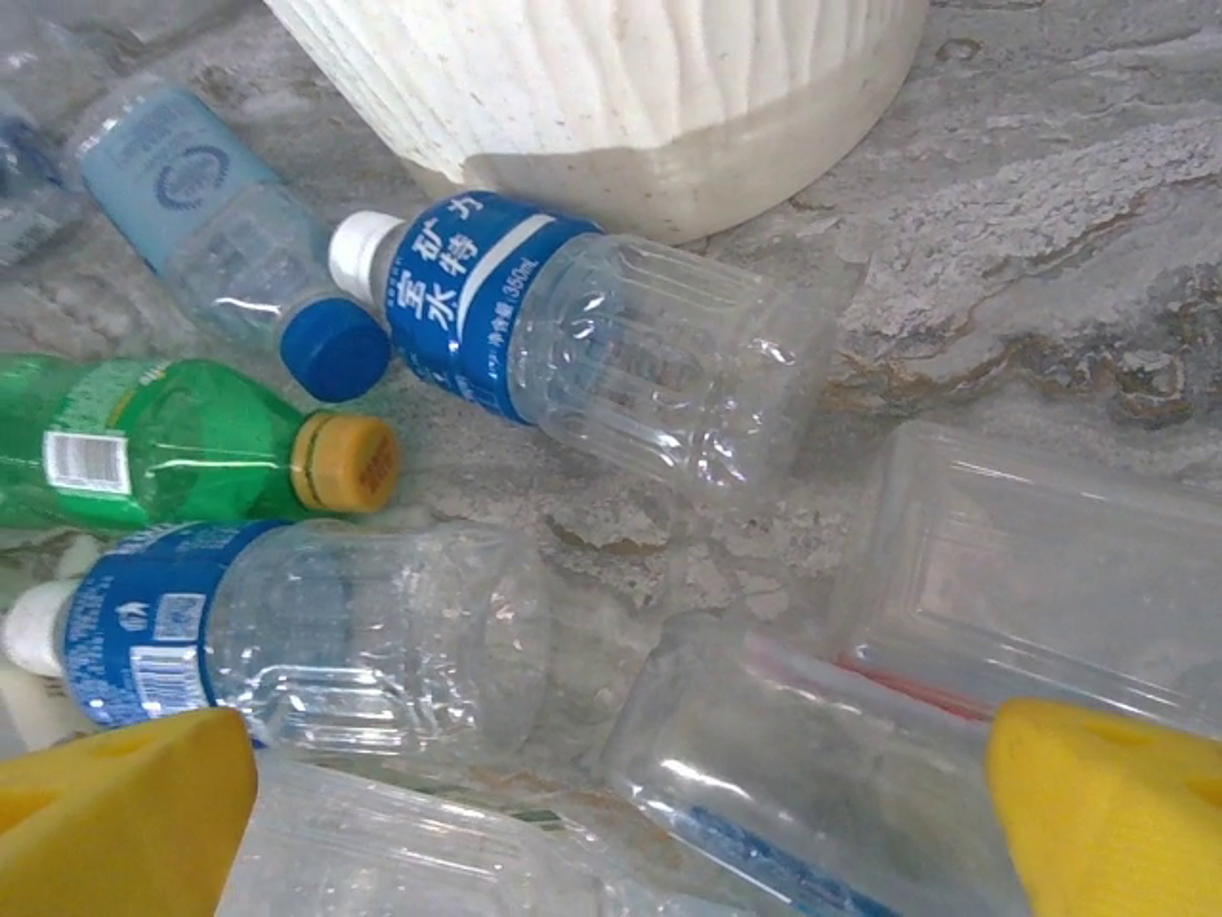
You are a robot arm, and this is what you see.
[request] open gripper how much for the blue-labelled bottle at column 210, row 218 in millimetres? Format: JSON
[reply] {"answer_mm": 51}
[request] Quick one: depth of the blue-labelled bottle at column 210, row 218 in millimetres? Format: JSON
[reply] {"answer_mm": 245}
